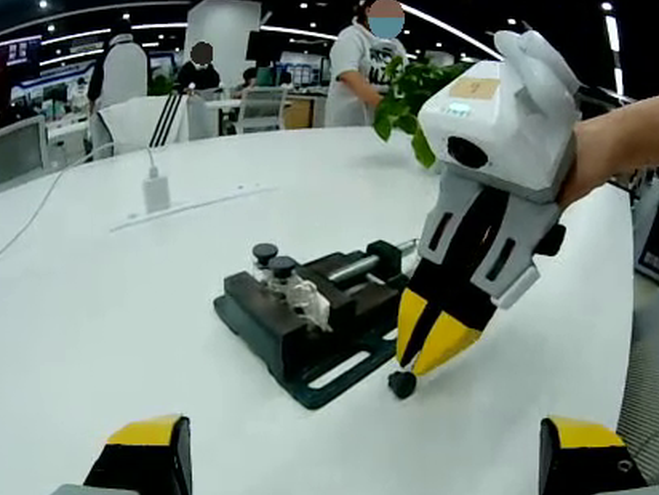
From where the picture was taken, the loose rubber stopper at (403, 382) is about 20.2 cm away.
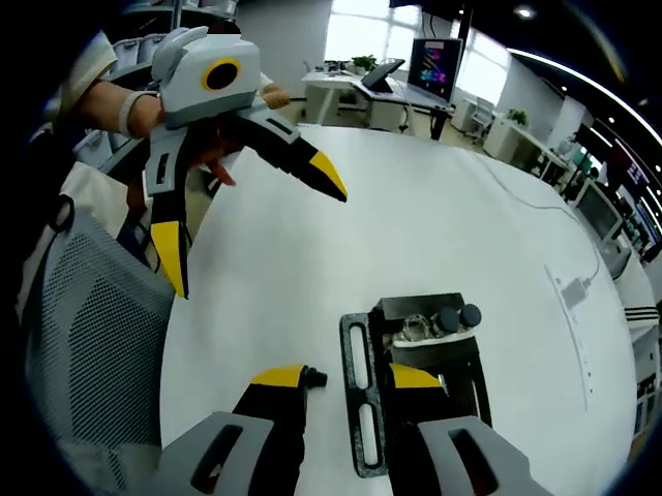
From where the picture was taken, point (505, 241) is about 30.2 cm away.
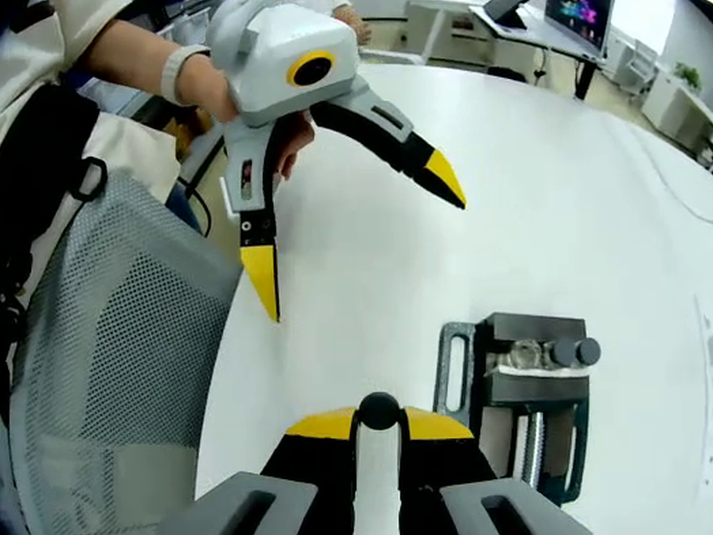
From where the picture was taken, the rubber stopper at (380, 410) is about 11.7 cm away.
